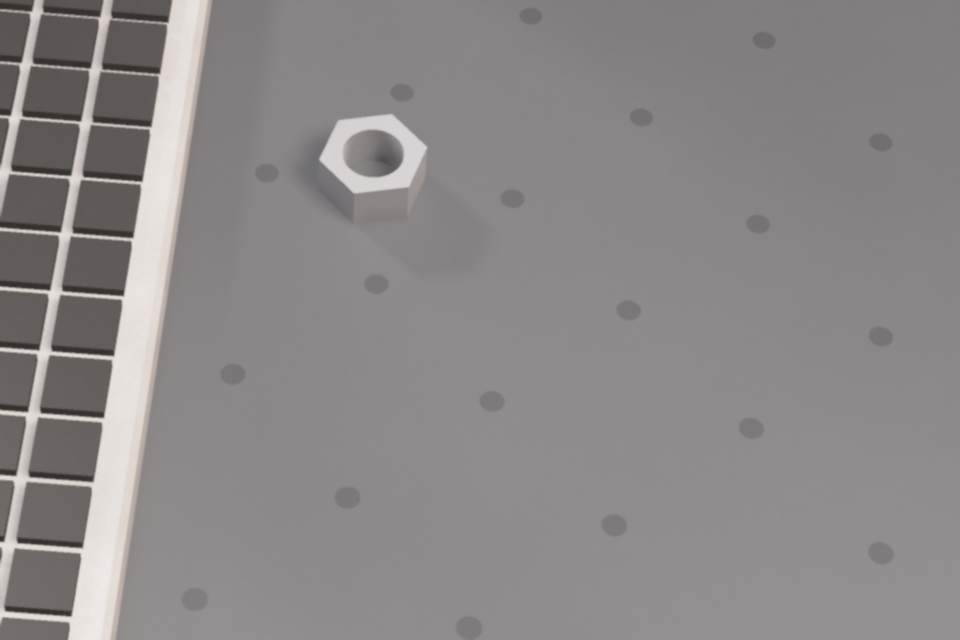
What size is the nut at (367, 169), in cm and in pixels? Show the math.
True span ≈ 2.9 cm
Edge pixels: (319, 175), (425, 163)
Apparent span = √((425 − 319)² + (175 − 163)²) = 107 px
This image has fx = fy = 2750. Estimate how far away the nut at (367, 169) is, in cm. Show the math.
Distance from the camera = focal length × true span / apparent span = 2750 × 2.9 / 107 = 74.5 cm
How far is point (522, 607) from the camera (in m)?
0.679
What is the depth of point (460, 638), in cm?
67.3
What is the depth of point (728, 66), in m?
0.788
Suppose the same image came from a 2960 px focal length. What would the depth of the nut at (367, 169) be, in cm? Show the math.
Distance from the camera = focal length × true span / apparent span = 2960 × 2.9 / 107 = 80.2 cm
